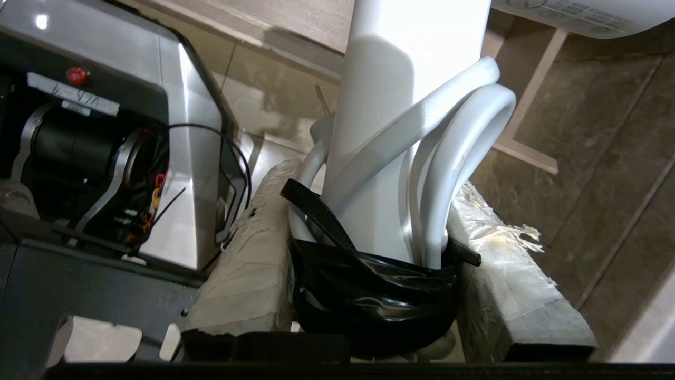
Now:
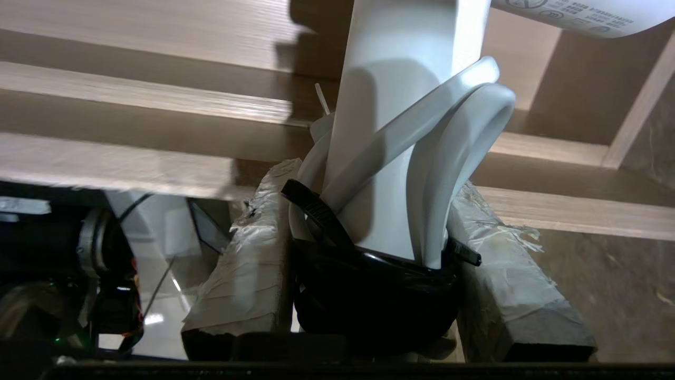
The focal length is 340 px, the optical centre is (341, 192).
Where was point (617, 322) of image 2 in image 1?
hidden
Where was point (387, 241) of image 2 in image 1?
moved
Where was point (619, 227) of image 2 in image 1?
[504, 148]
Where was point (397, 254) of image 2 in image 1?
moved
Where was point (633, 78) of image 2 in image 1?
[521, 89]
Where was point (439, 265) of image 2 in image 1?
on the gripper
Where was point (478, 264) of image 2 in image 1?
on the gripper
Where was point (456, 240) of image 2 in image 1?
on the gripper
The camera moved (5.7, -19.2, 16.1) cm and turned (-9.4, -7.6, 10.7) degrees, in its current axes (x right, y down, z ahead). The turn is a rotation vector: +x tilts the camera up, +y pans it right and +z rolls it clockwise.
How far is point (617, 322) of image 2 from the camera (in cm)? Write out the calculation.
Match in image 1: hidden, so can't triangulate
Estimated depth ≈ 39.0 cm
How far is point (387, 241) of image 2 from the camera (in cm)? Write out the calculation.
Match in image 1: it moved, so can't triangulate
Estimated depth ≈ 9.4 cm
